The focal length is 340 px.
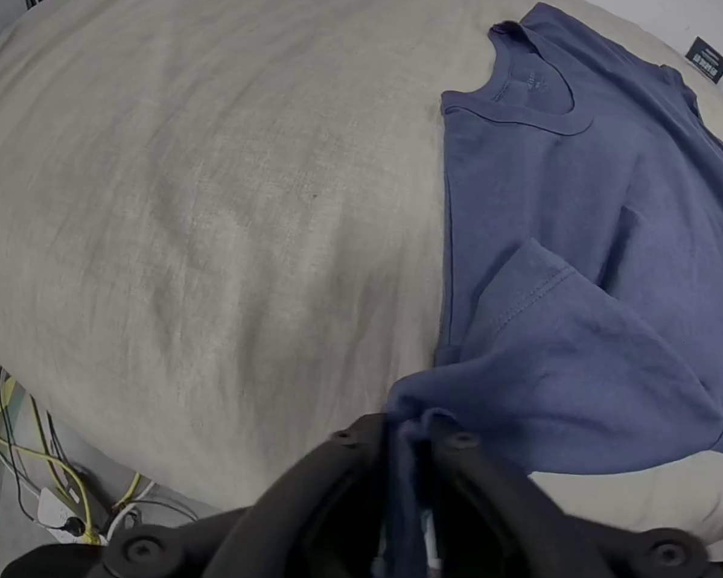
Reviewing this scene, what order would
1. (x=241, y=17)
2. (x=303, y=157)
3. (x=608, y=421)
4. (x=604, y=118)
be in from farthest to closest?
(x=241, y=17)
(x=604, y=118)
(x=303, y=157)
(x=608, y=421)

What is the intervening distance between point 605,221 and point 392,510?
0.610 ft

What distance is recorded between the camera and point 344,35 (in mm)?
221

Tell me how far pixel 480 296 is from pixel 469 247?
0.025m

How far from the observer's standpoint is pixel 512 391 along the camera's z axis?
0.397 ft

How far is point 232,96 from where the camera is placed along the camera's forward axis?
0.583 feet

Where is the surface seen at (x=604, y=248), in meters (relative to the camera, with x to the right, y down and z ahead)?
(0.137, -0.022, 0.159)

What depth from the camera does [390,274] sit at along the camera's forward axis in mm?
140

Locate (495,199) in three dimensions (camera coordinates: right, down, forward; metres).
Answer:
(0.068, -0.046, 0.161)

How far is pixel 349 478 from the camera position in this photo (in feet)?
0.241

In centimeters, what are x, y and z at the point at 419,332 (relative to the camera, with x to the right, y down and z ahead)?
(2.3, 1.7, 13.4)

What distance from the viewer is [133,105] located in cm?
17.1

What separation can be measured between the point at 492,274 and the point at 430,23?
0.263 metres

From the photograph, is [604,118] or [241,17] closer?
[604,118]

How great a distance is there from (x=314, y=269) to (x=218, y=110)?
12.0 cm

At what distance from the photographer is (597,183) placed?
173mm

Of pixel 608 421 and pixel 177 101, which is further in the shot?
pixel 177 101

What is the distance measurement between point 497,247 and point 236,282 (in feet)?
0.379

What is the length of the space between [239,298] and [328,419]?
5.6 cm

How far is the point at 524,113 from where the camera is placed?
19.5 centimetres

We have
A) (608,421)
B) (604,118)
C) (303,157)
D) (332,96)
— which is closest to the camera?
(608,421)

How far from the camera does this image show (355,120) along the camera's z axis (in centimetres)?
17.6
